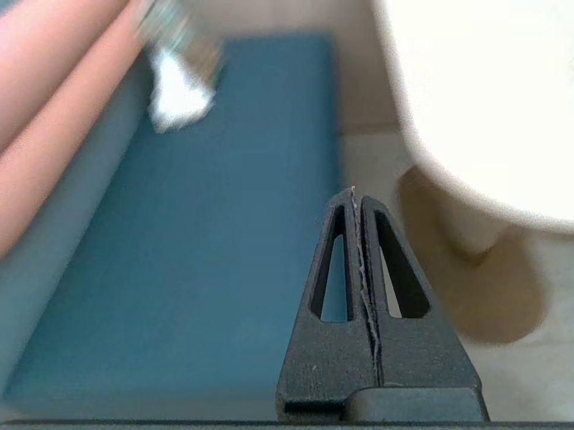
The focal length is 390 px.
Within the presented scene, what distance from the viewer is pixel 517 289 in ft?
3.21

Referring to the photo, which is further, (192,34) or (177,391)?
(192,34)

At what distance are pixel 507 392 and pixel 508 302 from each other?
8.71 inches

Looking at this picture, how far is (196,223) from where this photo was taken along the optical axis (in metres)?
0.72

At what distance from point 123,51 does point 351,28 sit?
0.69 m

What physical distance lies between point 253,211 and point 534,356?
76.0 centimetres

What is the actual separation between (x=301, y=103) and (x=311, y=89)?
6.3 centimetres

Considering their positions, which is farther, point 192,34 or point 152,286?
point 192,34

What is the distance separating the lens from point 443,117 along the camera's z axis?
16.64 inches

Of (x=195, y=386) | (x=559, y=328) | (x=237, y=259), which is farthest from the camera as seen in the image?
(x=559, y=328)

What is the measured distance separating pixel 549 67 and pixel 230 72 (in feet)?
2.62

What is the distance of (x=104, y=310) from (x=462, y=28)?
0.69m

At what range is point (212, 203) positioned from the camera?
0.75m

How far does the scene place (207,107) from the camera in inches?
38.75

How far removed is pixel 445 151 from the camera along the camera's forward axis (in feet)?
1.26

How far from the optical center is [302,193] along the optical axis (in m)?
0.74

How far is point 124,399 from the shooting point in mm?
548

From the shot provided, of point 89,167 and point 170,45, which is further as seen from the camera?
point 170,45

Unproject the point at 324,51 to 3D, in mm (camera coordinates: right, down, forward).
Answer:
(108, -457, 1096)

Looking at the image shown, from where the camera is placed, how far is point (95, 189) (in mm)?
786

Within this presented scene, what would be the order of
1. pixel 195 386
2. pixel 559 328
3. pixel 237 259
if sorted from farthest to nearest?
1. pixel 559 328
2. pixel 237 259
3. pixel 195 386

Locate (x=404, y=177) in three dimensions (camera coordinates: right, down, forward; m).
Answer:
(0.395, -0.127, 1.293)

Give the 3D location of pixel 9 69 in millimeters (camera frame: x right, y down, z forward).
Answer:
(-412, -217, 621)
